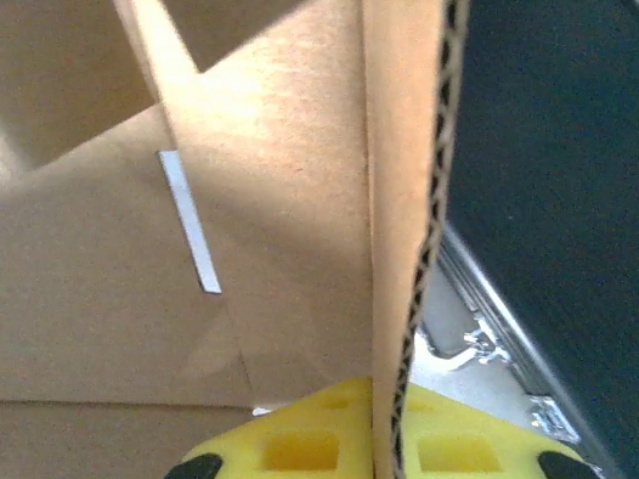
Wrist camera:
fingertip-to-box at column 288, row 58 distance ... 65 mm
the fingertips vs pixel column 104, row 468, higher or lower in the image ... higher
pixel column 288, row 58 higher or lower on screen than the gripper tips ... higher
